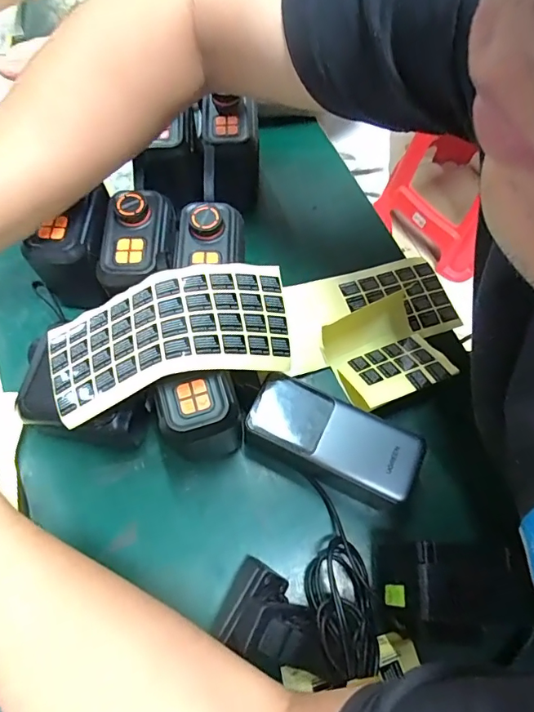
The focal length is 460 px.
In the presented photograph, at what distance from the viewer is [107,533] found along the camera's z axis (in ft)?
1.180

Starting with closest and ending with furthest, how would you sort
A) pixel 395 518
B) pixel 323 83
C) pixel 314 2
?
pixel 314 2, pixel 323 83, pixel 395 518

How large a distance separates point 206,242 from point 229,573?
25.5cm

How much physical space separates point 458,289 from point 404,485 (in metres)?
1.125

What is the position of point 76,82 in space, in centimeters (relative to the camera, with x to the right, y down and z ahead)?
(-11.8, -16.9, 28.6)

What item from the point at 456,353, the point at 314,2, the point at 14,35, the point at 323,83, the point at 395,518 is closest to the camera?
the point at 314,2

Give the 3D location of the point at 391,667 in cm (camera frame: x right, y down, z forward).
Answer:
(8.7, 21.7, 32.0)

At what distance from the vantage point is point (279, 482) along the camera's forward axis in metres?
0.378

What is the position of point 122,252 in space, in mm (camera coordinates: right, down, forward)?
(-110, -79, 353)

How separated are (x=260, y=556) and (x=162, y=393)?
15.2 cm

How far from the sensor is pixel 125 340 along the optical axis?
322mm

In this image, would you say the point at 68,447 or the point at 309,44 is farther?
the point at 68,447

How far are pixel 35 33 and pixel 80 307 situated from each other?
0.429 metres

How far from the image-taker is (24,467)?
0.370 metres

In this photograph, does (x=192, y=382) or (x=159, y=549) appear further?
(x=159, y=549)

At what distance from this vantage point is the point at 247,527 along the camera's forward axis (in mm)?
365

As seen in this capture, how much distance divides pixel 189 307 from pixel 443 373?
0.708 ft

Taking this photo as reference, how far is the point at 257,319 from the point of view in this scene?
1.111ft

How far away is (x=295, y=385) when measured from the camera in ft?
1.164

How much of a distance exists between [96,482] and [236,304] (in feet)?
0.609

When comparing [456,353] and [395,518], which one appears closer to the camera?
[395,518]

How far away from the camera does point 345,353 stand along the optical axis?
412mm

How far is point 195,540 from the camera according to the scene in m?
0.360
